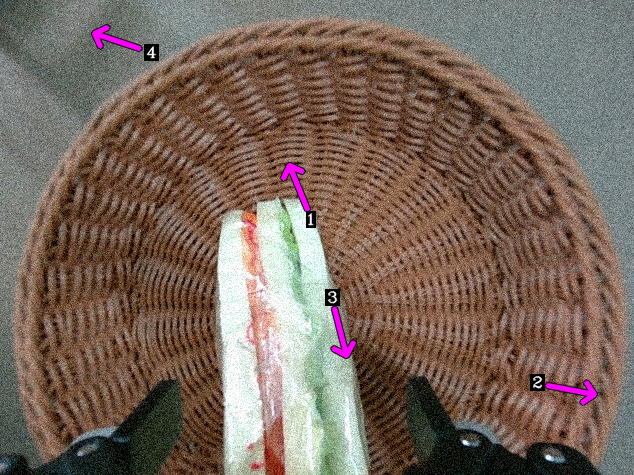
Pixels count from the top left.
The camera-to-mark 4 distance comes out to 26 cm.
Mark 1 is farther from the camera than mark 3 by 8 cm.
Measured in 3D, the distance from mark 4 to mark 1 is 17 cm.
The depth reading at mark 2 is 17 cm.
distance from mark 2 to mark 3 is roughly 11 cm
